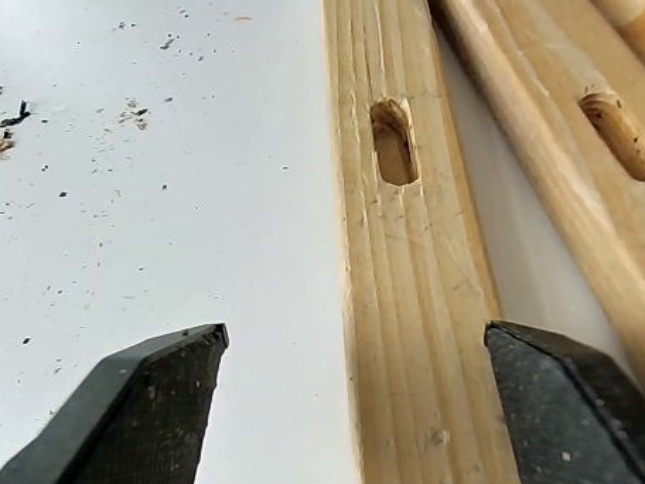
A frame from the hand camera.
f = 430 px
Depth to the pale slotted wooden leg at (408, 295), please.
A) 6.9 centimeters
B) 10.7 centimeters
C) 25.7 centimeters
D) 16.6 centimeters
B
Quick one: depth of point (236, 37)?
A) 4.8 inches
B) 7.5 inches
B
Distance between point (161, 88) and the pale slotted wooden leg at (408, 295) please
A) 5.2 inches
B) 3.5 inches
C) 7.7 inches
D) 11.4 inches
A
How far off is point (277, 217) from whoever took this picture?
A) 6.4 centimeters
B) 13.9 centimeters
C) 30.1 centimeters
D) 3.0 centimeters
B
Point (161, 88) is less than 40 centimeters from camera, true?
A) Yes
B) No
A
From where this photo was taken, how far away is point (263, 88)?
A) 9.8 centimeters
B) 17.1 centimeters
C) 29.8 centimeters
B
